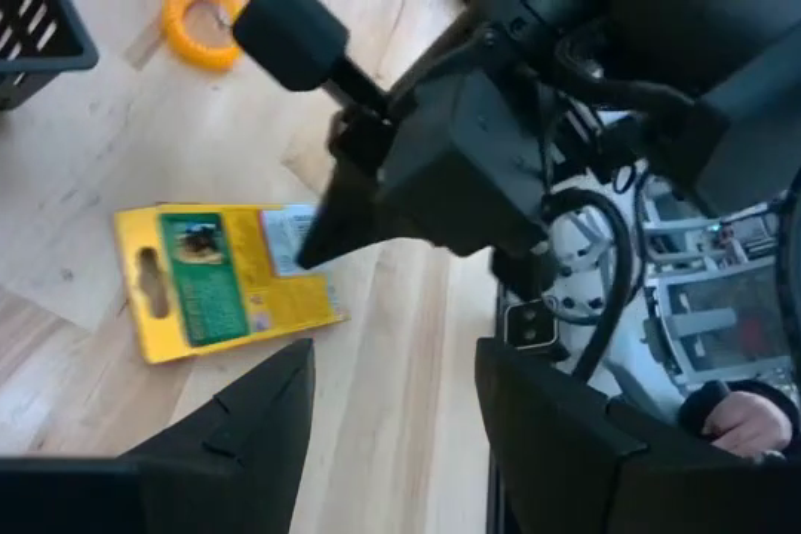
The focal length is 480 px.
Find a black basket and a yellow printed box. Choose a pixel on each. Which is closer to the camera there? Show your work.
Black basket: at (40, 45), depth: about 17.6 cm
Yellow printed box: at (221, 289), depth: about 22.9 cm
Compare the depths: 17.6 < 22.9
Closer to the camera: black basket
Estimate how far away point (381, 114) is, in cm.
21.0
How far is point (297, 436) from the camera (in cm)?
8.5
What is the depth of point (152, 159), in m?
0.234
